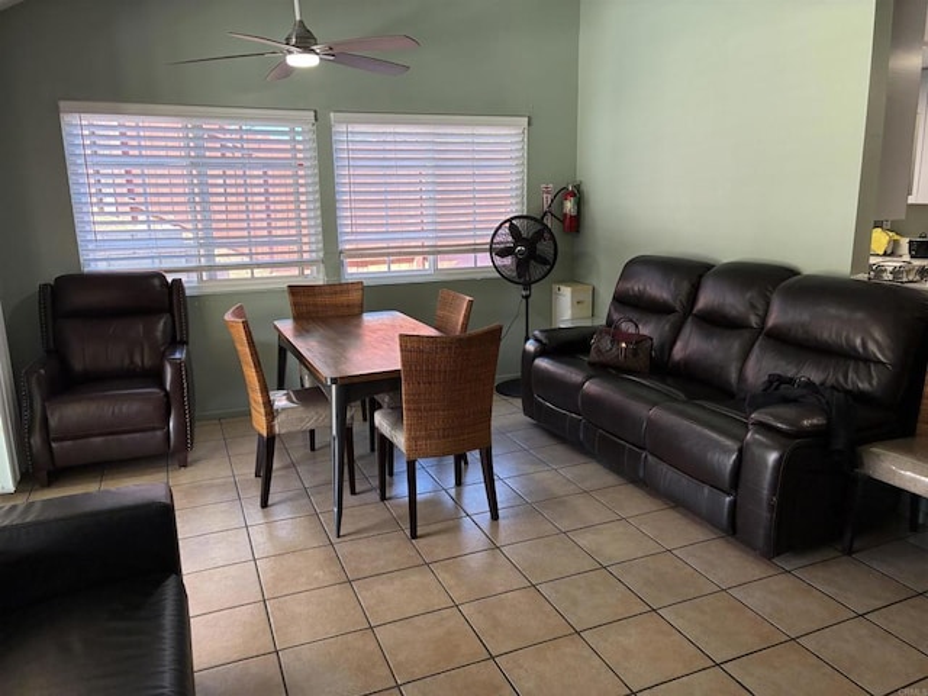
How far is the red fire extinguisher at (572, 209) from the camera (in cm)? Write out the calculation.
Endpoints: (572, 184), (571, 233)
Physical size ≈ 38.2 cm
Size in pixels = √((572 - 571)² + (233 - 184)²) = 49 px
Focal length ≈ 670 px
Depth = focal length · physical size / size in pixels = 670 · 38.2 / 49 = 522.3 cm
